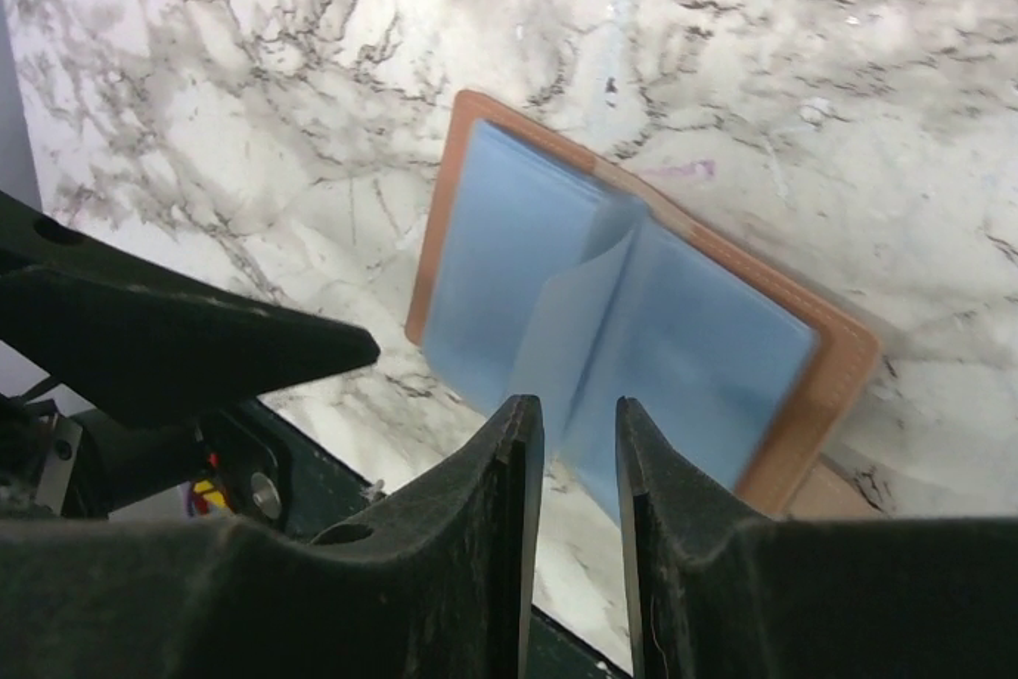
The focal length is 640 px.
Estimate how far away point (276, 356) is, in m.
0.179
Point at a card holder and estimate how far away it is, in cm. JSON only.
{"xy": [589, 301], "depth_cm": 19.9}
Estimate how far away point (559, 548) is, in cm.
25.4
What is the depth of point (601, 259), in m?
0.191
